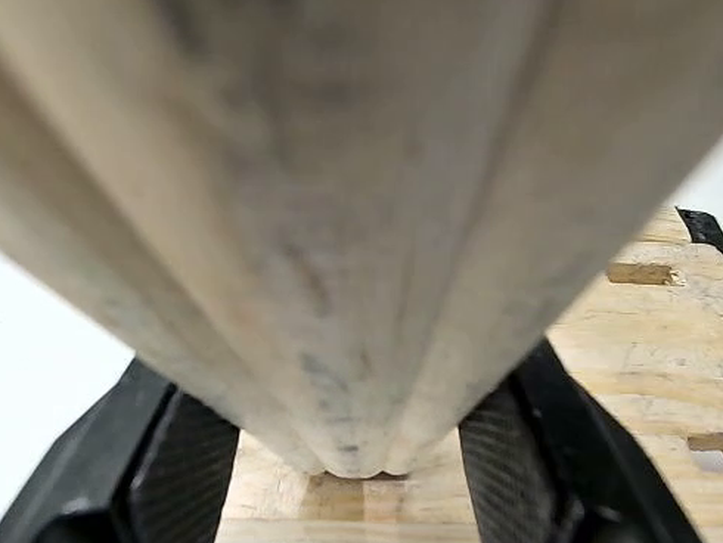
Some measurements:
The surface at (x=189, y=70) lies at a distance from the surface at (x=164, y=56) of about 0.005 metres.
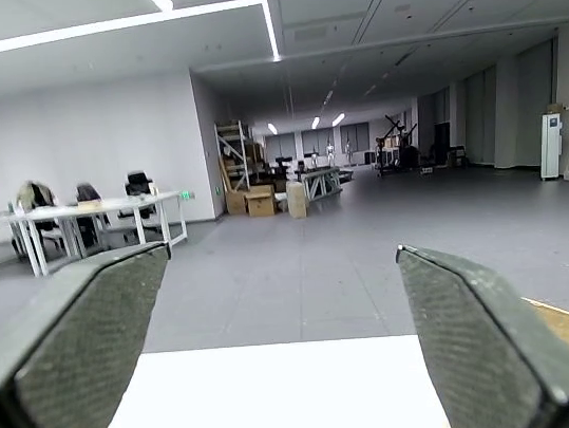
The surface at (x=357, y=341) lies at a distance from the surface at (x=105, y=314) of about 0.462 metres.
